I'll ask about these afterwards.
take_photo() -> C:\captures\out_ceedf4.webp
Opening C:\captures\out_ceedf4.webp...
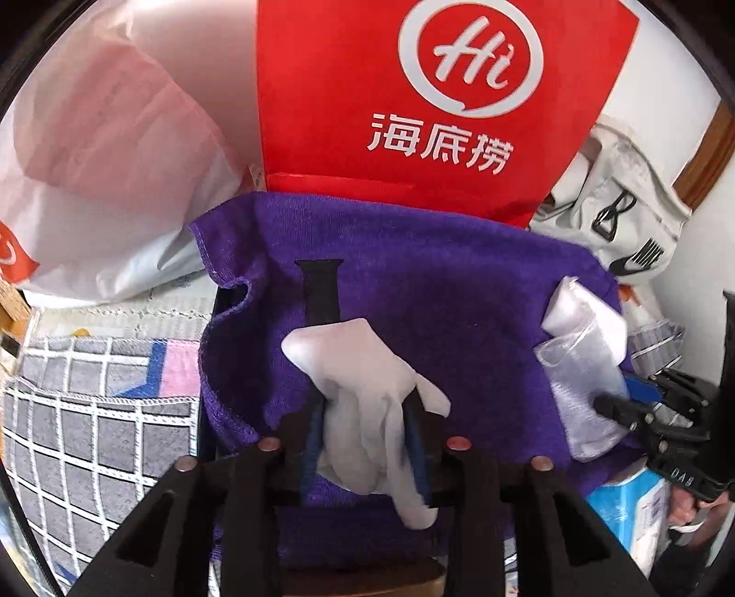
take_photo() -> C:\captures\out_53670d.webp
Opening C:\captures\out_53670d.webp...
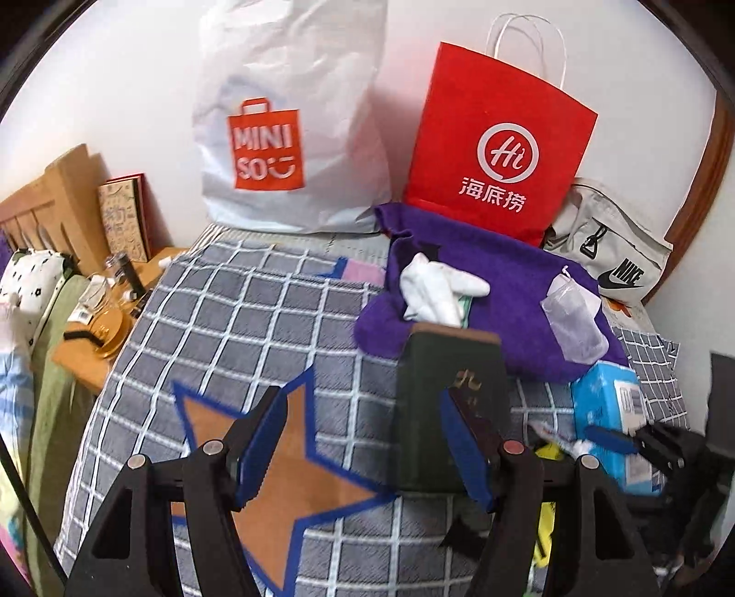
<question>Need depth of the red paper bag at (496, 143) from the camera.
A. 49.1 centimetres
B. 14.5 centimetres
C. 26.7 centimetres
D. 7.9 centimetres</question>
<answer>C.</answer>
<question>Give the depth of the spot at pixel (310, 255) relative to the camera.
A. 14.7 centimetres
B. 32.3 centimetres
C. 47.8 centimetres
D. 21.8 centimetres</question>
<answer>B.</answer>
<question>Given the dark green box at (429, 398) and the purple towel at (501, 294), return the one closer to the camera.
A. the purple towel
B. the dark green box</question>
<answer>B.</answer>
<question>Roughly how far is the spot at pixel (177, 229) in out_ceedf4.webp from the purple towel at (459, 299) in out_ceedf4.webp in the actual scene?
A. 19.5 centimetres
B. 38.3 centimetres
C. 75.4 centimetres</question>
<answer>A.</answer>
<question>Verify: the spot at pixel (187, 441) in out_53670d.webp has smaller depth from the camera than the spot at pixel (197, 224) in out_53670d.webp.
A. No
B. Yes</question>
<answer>B.</answer>
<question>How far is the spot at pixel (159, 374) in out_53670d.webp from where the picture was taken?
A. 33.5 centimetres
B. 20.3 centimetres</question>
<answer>B.</answer>
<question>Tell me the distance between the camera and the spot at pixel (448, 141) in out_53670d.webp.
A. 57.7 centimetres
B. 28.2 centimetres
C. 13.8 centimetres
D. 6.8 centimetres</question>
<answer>B.</answer>
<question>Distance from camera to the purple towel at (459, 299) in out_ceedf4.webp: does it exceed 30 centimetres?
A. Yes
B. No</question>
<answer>B.</answer>
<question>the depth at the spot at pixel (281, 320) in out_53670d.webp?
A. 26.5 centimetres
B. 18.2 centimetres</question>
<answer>A.</answer>
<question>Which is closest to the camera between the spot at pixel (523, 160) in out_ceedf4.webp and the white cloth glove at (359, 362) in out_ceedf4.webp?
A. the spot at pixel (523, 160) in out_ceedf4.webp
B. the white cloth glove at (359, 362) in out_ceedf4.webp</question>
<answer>B.</answer>
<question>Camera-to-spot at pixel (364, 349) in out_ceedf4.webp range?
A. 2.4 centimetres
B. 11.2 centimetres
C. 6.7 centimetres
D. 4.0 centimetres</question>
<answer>B.</answer>
